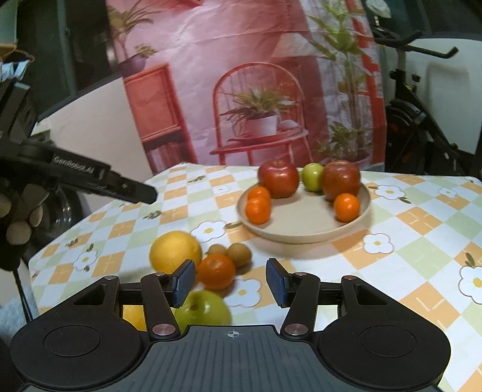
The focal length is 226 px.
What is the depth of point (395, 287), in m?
0.161
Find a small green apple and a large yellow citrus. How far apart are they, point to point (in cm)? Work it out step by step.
Small green apple: at (312, 176), depth ≈ 33.4 cm
Large yellow citrus: at (175, 250), depth ≈ 22.5 cm
Gap across the image ≈ 20.8 cm
Depth gap = 33.4 - 22.5 = 10.9 cm
Total distance = sqrt(gap across the image^2 + depth gap^2) = sqrt(20.8^2 + 10.9^2) = 23.5 cm
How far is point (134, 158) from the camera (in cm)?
119.4
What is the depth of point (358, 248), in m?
0.221
